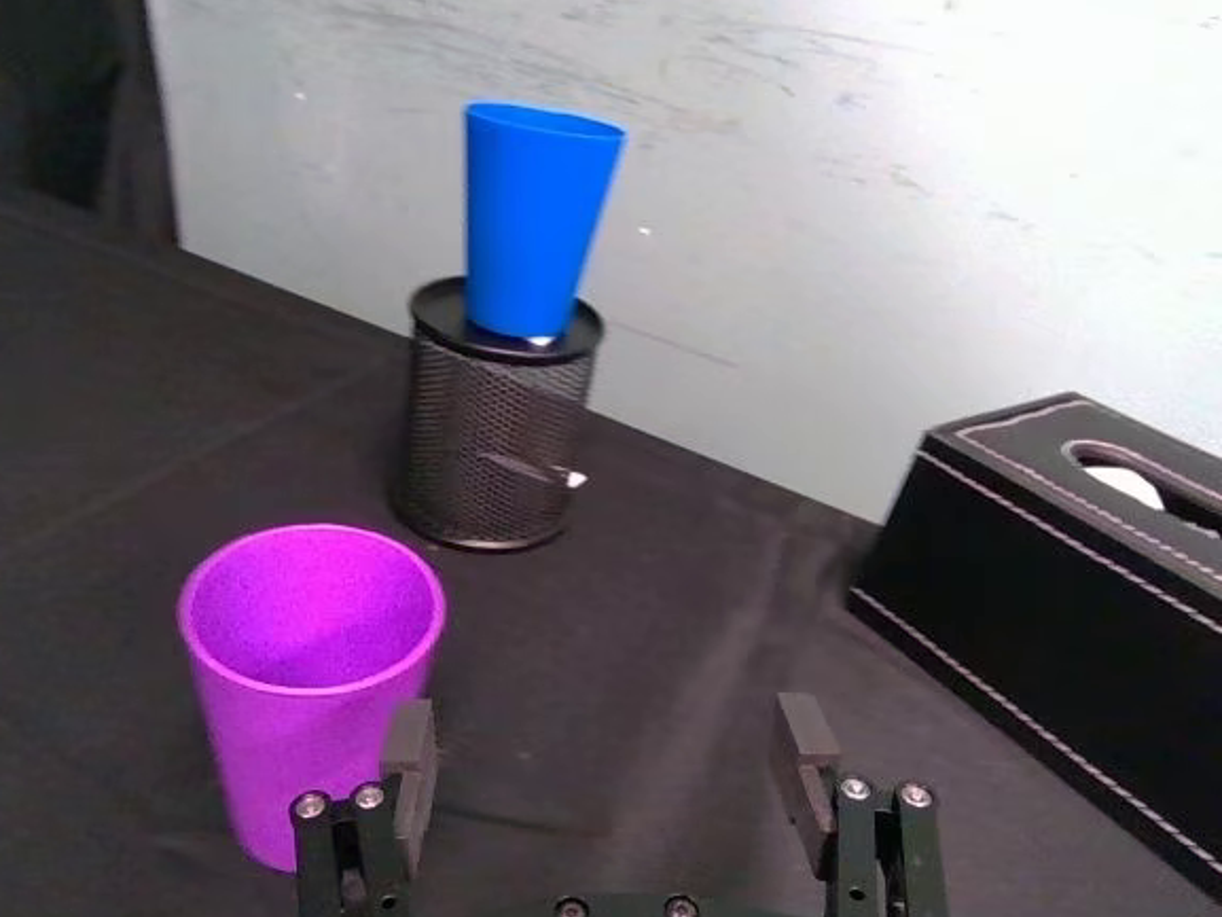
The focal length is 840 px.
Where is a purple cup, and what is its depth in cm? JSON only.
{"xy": [312, 625], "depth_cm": 24.3}
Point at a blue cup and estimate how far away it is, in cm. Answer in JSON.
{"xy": [536, 164], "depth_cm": 29.8}
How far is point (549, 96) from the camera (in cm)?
72.8
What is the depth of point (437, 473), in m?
0.359
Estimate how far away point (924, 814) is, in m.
0.135
